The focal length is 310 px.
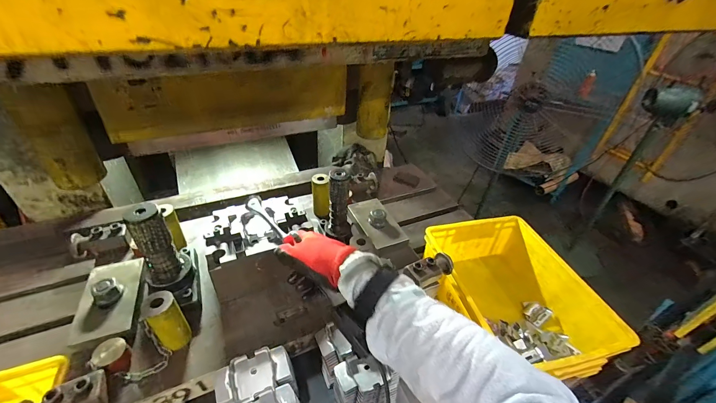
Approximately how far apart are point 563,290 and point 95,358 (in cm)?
83.5

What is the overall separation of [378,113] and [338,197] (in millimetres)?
230

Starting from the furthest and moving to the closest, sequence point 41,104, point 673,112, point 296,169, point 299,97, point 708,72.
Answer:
point 708,72 > point 673,112 > point 296,169 > point 299,97 > point 41,104

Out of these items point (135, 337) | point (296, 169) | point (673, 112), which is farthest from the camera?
point (673, 112)

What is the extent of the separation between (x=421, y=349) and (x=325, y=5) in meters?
0.294

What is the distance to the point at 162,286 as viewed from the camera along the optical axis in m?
0.503

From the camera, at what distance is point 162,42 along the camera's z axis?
122 millimetres

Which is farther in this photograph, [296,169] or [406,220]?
[296,169]

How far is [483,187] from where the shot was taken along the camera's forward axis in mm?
2145

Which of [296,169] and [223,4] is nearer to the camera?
[223,4]

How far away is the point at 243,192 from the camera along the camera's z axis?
0.894m

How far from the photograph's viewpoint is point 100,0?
108mm

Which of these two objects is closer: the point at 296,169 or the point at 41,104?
the point at 41,104

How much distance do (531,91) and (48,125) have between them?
1.687 m

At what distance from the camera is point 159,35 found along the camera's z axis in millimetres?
120

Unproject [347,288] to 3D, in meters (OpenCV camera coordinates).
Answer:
(-0.012, 0.098, 0.344)

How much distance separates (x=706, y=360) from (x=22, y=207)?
174.4 cm

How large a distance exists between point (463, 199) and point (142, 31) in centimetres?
245.3

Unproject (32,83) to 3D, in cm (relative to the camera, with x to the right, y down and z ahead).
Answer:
(-23.9, -8.6, 22.5)

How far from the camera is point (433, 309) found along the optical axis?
0.314 meters

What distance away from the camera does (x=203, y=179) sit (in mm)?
1171

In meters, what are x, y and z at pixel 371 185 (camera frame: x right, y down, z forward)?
(0.037, -0.042, 0.822)

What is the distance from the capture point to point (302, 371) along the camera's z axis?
56.9cm
